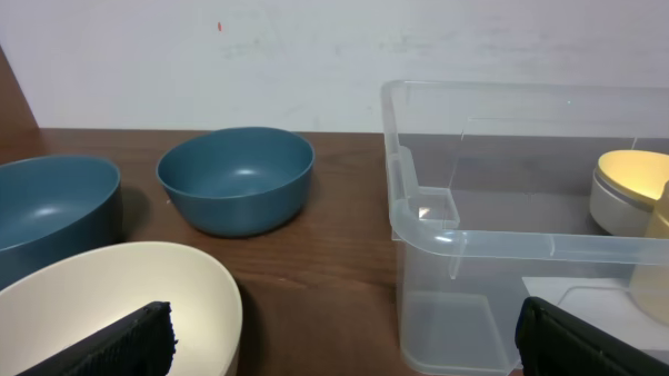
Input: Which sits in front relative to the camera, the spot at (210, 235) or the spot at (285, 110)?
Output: spot at (210, 235)
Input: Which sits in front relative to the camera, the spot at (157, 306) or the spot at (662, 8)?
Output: spot at (157, 306)
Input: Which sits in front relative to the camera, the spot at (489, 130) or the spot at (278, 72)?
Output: spot at (489, 130)
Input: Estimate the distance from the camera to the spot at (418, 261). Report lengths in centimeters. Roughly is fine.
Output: 18
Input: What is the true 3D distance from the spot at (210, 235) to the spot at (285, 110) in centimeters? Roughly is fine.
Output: 29
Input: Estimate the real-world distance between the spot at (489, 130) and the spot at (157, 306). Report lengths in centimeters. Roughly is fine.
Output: 39
